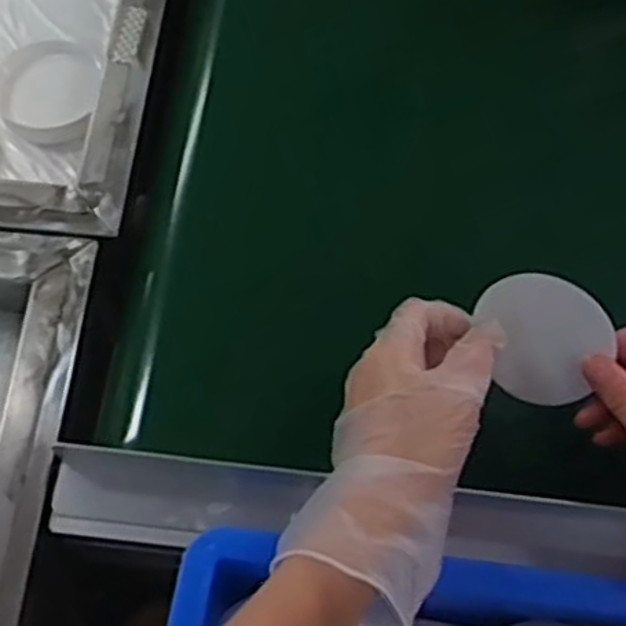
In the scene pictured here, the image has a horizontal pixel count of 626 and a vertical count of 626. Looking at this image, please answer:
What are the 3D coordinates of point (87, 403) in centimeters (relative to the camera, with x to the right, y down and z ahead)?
(-12.3, 5.0, 46.1)

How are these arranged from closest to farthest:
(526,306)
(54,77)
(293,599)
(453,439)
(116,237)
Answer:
1. (293,599)
2. (453,439)
3. (526,306)
4. (116,237)
5. (54,77)

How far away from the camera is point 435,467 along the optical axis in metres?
0.37

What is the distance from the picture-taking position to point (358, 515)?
35.0 centimetres

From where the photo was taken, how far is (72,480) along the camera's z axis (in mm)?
444

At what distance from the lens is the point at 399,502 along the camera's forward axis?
1.172 ft

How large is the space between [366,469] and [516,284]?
127 millimetres

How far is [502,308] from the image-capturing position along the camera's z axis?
433 millimetres

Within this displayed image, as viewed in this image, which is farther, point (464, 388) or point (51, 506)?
point (51, 506)

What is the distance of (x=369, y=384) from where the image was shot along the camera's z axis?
401 millimetres

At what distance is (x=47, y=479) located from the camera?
1.447ft

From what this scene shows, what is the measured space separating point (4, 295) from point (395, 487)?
27.2cm

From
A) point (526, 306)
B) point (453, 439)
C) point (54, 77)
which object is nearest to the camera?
point (453, 439)

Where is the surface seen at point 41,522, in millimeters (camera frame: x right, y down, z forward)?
(-139, 108, 432)

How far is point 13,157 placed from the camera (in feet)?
1.89

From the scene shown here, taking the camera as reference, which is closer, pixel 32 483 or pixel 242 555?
pixel 242 555

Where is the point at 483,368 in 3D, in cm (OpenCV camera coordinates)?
(8.2, 2.7, 40.7)

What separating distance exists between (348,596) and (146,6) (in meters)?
0.42

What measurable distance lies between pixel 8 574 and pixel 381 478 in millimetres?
197

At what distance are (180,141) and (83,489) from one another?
23.6 centimetres

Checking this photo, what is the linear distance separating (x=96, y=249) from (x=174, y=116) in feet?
0.38

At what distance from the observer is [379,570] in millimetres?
333

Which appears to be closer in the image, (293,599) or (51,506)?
(293,599)
